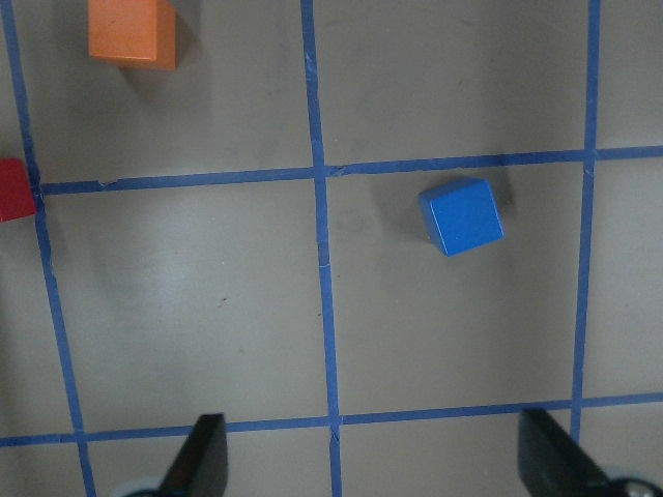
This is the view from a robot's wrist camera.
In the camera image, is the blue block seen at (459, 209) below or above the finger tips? above
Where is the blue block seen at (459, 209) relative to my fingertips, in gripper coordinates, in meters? right: 0.085 m, then up: 0.064 m, then forward: 0.224 m
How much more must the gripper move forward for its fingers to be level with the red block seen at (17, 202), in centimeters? 24.0 cm
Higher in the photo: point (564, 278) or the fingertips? point (564, 278)
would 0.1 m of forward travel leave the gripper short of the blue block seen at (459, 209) yes
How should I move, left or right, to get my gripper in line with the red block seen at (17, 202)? left
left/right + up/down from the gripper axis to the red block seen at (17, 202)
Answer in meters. left: 0.271 m, then up: 0.069 m
